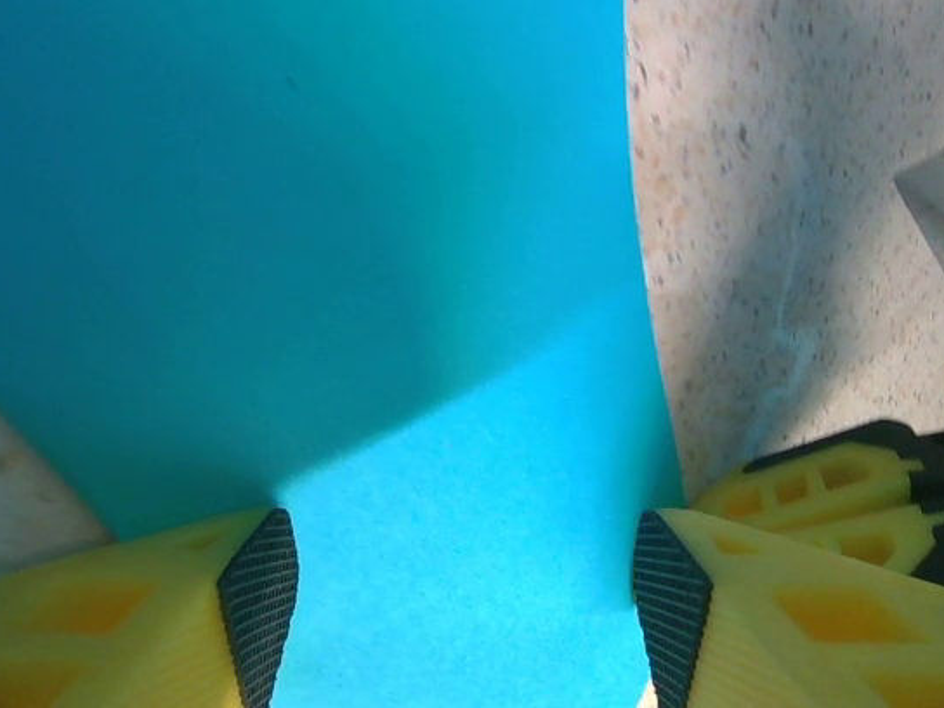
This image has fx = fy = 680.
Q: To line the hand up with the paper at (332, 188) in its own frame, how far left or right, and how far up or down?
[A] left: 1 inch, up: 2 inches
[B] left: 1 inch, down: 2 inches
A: [A] left: 1 inch, up: 2 inches
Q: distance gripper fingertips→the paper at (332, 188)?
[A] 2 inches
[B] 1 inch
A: [A] 2 inches
